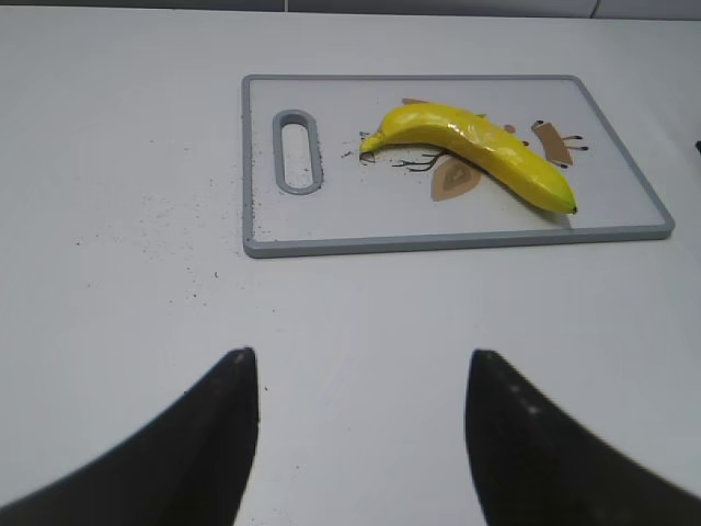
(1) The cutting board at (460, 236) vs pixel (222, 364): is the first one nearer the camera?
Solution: no
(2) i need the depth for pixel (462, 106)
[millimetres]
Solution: 547 mm
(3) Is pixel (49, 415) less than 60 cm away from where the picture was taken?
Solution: yes
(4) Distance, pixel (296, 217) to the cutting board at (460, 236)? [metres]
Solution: 0.134 m
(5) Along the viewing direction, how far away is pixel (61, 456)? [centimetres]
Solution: 32.0 cm
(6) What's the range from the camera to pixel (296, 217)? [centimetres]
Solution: 44.0 cm
